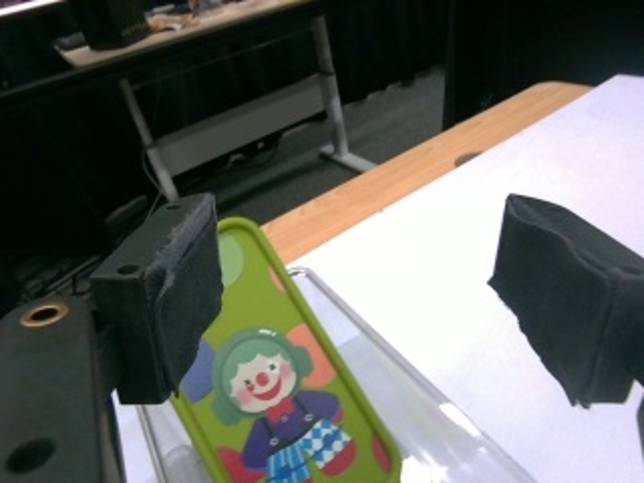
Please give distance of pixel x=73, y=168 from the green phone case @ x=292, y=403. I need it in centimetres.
Approximately 159.0 centimetres.
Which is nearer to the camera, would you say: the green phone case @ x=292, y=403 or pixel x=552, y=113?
The green phone case @ x=292, y=403.
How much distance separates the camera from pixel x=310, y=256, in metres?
Approximately 0.363 metres.
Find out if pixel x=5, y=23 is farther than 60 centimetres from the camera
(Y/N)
Y.
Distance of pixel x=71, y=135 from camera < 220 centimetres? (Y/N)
Y.
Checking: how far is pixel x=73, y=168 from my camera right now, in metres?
Approximately 1.508 metres.
